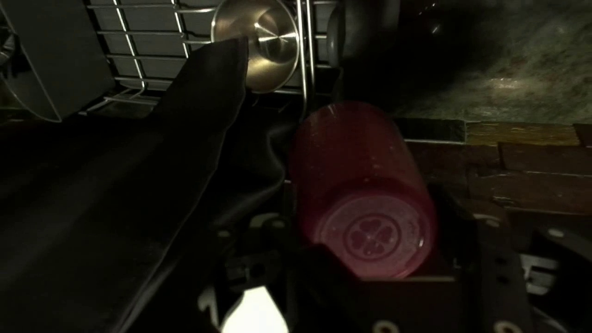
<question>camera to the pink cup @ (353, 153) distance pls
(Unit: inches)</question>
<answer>5.8 in</answer>
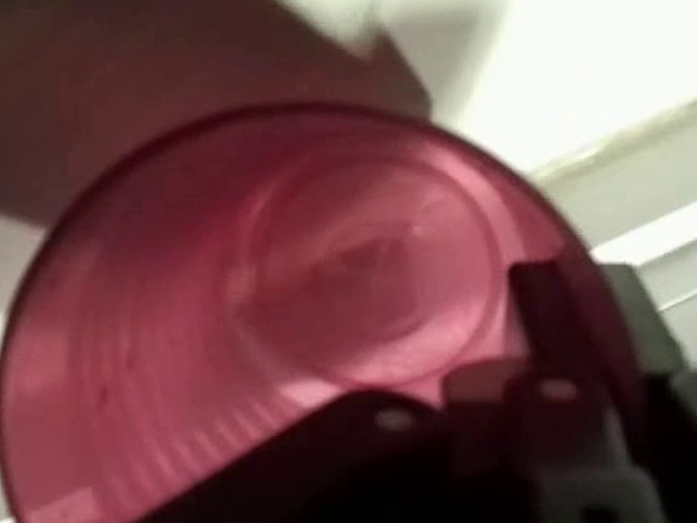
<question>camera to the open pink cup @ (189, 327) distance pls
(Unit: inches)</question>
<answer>7.1 in</answer>
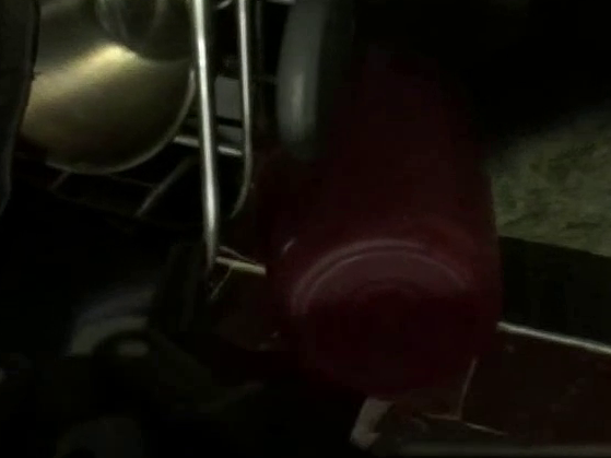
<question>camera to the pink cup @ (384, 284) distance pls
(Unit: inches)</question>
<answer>7.5 in</answer>
